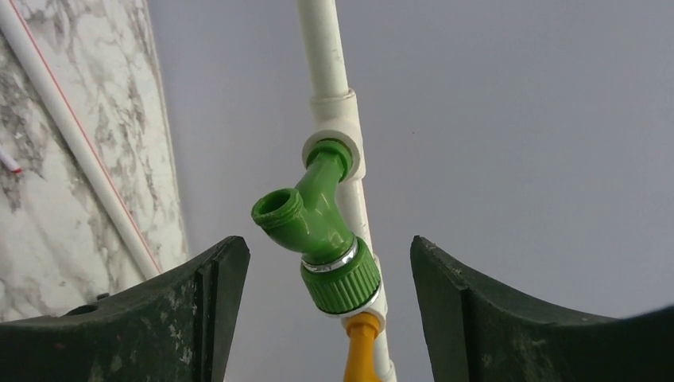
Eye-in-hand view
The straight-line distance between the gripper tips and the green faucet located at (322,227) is 0.5 cm.
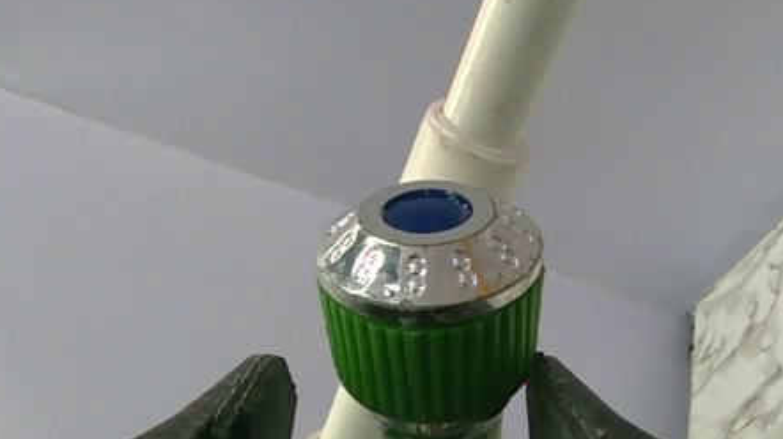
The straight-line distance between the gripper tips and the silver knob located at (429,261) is 3.9 cm.
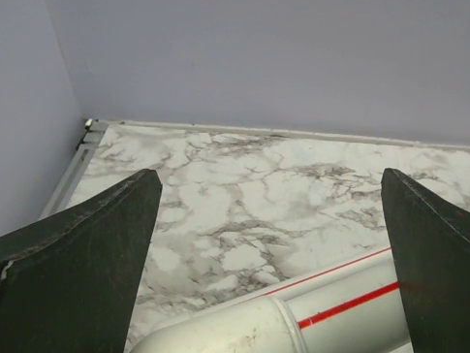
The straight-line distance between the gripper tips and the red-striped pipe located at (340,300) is 4.7 cm.
